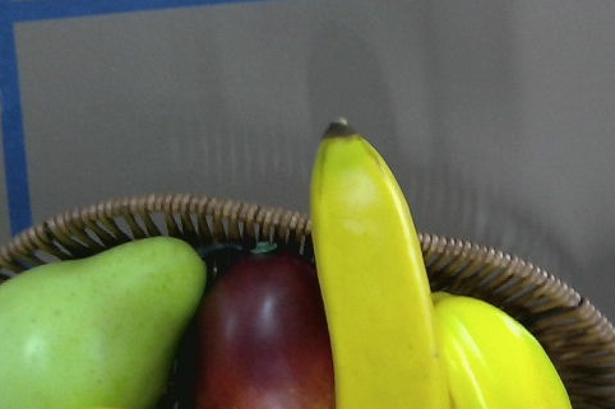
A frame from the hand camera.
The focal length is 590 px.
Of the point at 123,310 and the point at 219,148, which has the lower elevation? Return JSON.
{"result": "point at 219,148"}
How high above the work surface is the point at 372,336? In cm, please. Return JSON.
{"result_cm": 9.8}
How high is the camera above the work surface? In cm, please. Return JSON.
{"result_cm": 26.0}
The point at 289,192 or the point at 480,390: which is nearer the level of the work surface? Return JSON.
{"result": "point at 289,192"}
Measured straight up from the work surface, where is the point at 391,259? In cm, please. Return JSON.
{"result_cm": 9.6}
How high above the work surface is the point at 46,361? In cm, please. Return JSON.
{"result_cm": 7.7}
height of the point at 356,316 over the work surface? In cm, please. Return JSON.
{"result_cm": 9.6}
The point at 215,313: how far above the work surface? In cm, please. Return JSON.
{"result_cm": 6.4}
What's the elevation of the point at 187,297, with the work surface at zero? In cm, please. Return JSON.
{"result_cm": 5.8}
